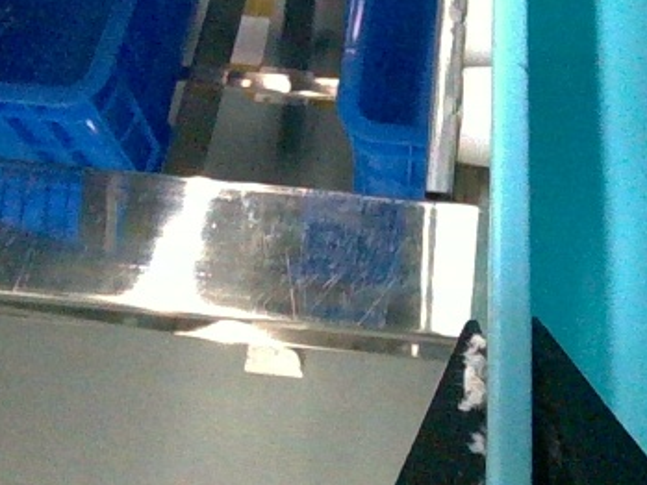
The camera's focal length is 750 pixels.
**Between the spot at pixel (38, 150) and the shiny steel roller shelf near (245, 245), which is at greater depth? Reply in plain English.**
The more distant is the spot at pixel (38, 150).

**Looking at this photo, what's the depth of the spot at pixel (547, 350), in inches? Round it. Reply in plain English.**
Roughly 3in.

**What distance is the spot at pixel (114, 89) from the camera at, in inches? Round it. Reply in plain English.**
I'd say 22in.

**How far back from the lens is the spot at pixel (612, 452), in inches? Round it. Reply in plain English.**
Somewhere near 3in.

